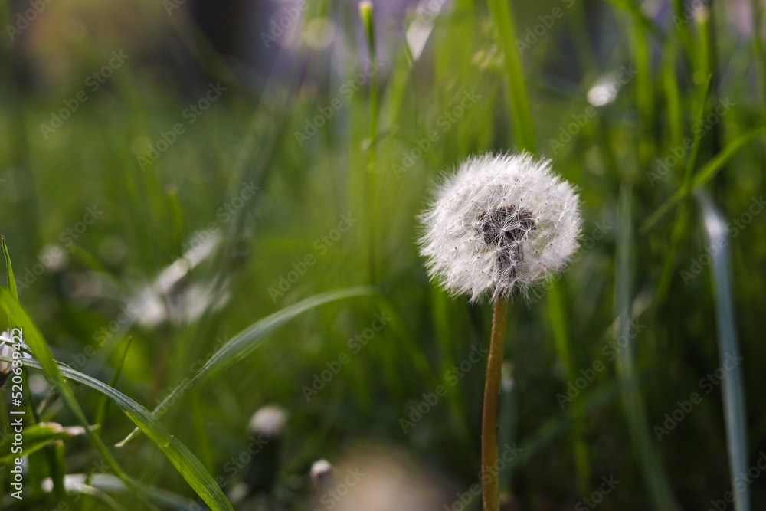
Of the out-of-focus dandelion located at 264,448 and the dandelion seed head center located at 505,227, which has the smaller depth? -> the dandelion seed head center
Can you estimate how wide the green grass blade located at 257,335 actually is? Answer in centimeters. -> 0.5 cm
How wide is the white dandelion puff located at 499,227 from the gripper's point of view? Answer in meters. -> 0.045 m
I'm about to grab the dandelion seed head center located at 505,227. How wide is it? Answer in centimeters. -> 1.6 cm
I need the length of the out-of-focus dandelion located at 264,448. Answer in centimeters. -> 3.3 cm
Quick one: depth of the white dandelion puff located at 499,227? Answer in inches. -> 8.4 in
